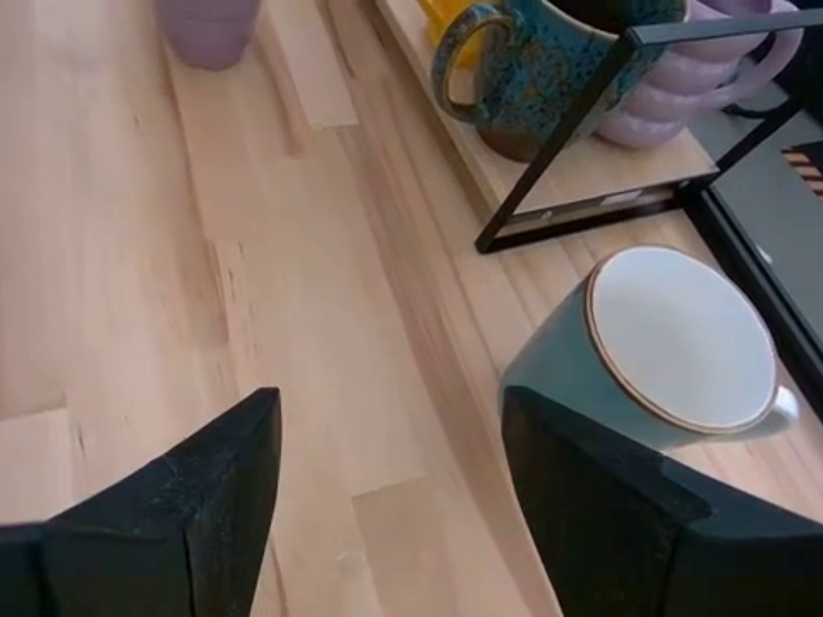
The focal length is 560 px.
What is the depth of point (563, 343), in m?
0.272
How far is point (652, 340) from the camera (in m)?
0.251
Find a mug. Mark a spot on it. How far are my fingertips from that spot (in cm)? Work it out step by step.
Where the fingertips would meet: at (399, 407), depth ≈ 10.9 cm
Mug: at (648, 352), depth ≈ 24.8 cm
Forward = object depth − fingertip depth = 24.8 − 10.9 = 13.9 cm
Right of the fingertips ≈ 12.6 cm
Down from the fingertips ≈ -0.1 cm
Distance = √(forward² + right² + down²) = √(13.9² + 12.6² + (-0.1)²) = 18.8 cm
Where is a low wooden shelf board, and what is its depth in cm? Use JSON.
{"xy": [602, 179], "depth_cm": 39.6}
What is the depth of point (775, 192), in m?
1.790
